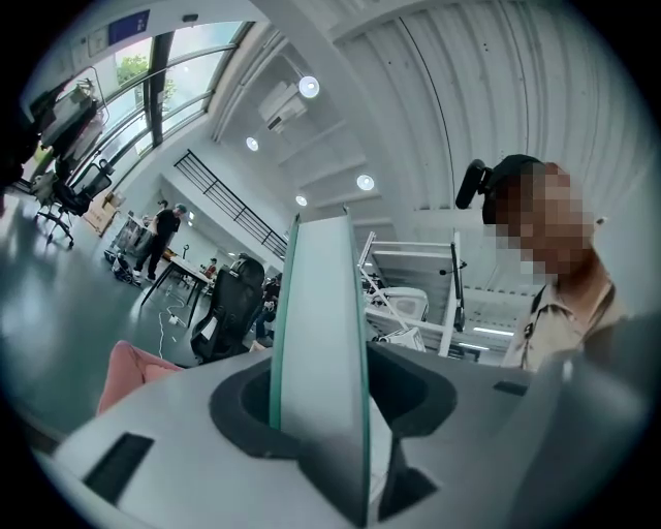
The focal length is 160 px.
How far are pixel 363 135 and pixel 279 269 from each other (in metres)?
6.838

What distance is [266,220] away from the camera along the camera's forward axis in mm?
6603

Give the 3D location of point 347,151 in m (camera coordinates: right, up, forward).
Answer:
(0.540, 3.801, 4.516)

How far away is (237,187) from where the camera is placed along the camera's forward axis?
5342 millimetres

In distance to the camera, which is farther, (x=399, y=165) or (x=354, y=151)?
(x=354, y=151)

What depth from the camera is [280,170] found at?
641.4 cm

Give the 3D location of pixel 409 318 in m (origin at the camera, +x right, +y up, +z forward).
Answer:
(0.482, -0.333, 0.875)

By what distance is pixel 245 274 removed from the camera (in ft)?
3.525

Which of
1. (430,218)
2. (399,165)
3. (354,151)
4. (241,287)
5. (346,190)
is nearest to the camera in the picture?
(241,287)

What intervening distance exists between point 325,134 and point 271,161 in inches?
117.85

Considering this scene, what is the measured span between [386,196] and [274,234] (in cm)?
626.6

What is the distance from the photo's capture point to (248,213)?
5866 millimetres

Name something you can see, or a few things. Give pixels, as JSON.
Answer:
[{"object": "pink seat", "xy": [130, 366]}, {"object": "book", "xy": [320, 341]}]

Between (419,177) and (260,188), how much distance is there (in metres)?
6.675

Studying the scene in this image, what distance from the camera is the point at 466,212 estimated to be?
139.7 cm

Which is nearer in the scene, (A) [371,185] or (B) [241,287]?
(B) [241,287]

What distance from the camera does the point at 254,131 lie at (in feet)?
14.311

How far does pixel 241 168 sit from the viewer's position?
17.369 ft
